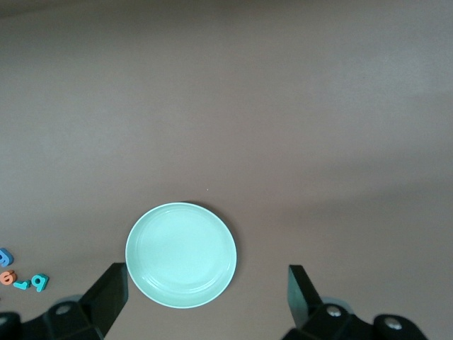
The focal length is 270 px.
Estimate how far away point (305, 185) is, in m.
0.488
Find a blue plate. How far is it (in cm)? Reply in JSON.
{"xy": [181, 248], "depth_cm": 50.8}
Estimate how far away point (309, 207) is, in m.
0.492
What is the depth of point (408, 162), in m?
0.475
